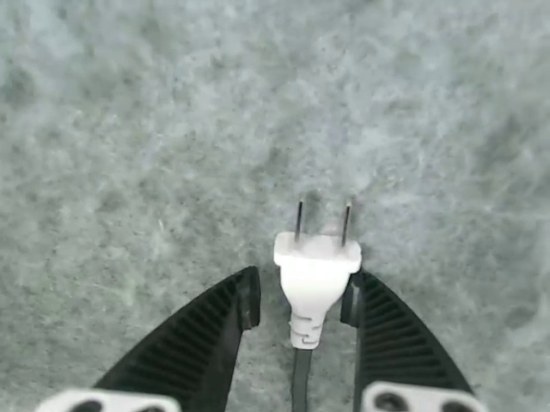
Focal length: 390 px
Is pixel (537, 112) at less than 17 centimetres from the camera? yes
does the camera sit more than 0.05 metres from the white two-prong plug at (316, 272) yes
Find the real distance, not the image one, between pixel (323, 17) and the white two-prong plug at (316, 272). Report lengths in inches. 2.7 inches
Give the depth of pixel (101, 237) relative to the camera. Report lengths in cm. 12.1 centimetres
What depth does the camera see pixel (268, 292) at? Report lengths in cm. 12.9 centimetres
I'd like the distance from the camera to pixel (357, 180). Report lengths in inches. 4.4 inches
